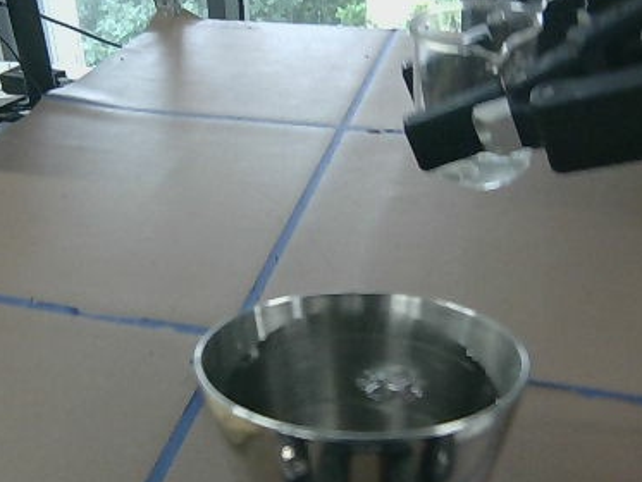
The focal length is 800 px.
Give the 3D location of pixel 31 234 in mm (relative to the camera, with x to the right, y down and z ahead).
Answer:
(-309, -6, 845)

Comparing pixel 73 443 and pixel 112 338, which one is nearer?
pixel 73 443

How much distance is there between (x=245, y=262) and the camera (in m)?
0.804

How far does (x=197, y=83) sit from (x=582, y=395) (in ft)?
2.967

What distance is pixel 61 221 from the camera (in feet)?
2.868

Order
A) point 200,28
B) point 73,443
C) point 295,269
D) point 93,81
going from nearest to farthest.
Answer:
point 73,443
point 295,269
point 93,81
point 200,28

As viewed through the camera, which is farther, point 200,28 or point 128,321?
point 200,28

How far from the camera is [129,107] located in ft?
4.048

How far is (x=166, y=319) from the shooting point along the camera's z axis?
0.714 m

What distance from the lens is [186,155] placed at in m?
1.055

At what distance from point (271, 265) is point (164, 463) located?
0.281 meters

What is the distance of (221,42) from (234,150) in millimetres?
553

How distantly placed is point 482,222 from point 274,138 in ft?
1.186

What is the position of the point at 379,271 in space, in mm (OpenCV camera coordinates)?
(57, 29, 794)

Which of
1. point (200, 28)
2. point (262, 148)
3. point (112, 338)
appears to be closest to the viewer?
point (112, 338)

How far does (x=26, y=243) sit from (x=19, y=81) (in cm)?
43.6

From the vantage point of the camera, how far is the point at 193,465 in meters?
0.554

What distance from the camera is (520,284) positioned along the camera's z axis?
0.775 m

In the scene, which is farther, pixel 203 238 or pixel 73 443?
pixel 203 238

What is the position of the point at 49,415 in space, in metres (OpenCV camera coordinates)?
(-0.202, 0.130, 0.595)

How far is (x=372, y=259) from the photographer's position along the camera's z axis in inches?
32.07

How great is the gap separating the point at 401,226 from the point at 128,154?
1.317 ft

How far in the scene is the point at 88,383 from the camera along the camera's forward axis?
632mm
